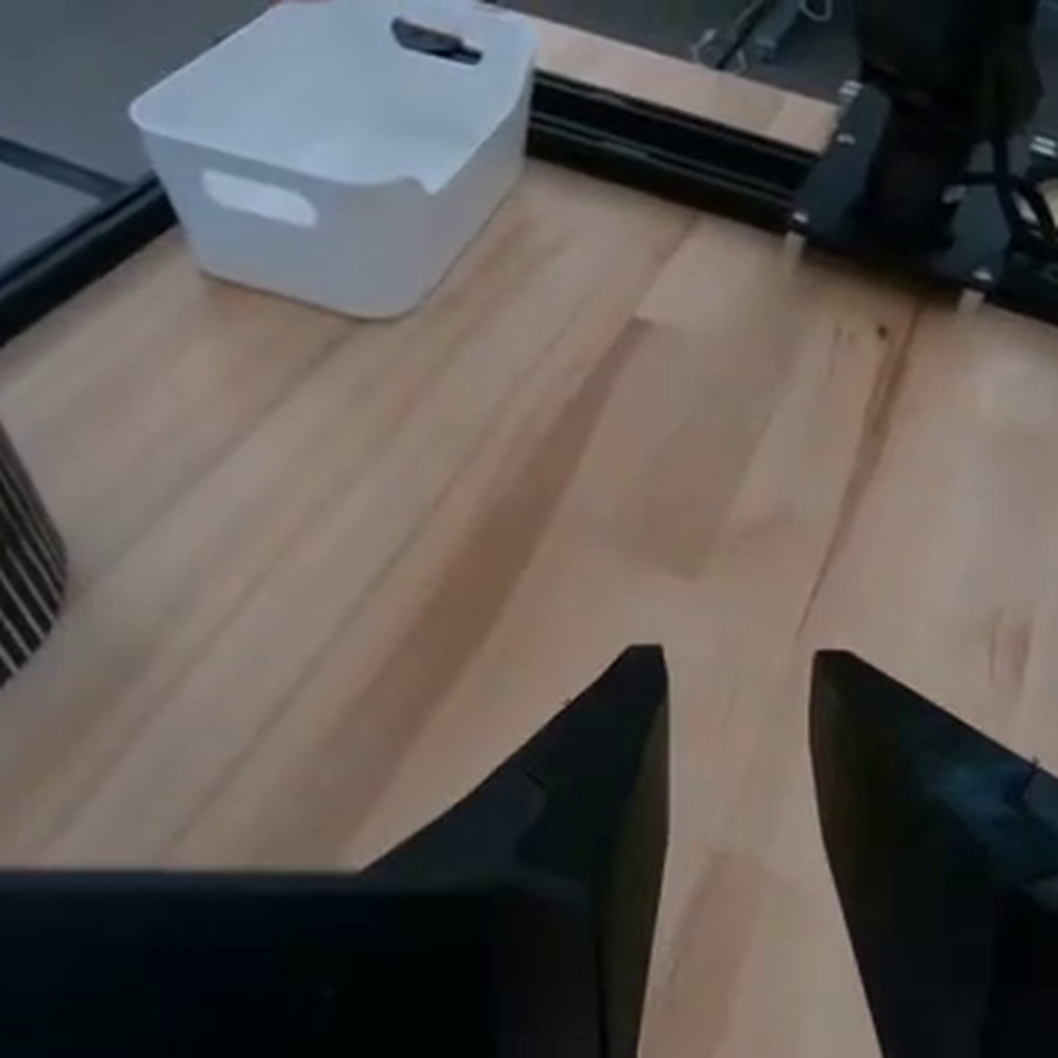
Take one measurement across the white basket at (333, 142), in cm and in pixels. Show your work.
Real span ≈ 19.5 cm
Opposite edges: (151, 158), (521, 158)
Span in pixels = 521 - 151 = 370 px
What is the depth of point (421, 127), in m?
0.577
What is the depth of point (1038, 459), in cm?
47.5
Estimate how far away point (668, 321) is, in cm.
50.9
